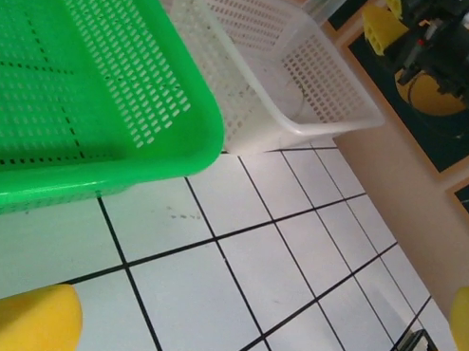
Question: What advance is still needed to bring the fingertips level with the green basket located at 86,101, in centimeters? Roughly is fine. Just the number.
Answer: 27

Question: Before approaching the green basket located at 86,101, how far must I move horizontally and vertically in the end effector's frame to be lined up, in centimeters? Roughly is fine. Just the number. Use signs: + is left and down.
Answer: (16, 3)

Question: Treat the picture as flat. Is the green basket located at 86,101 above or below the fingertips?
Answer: above

